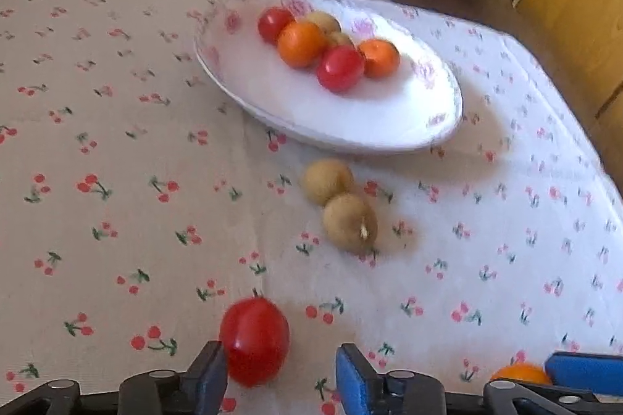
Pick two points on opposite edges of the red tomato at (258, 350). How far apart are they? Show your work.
Real size ≈ 3.5 cm
Opposite edges: (246, 298), (266, 382)
Apparent size = √((266 - 246)² + (382 - 298)²) = 86 px
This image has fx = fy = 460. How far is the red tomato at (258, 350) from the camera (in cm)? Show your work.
Distance = focal length · real size / apparent size = 460 · 3.5 / 86 = 18.7 cm
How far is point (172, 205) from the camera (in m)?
0.230
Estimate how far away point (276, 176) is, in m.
0.258
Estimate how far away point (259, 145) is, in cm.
26.8
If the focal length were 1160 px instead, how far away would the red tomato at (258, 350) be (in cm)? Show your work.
Distance = focal length · real size / apparent size = 1160 · 3.5 / 86 = 47.2 cm
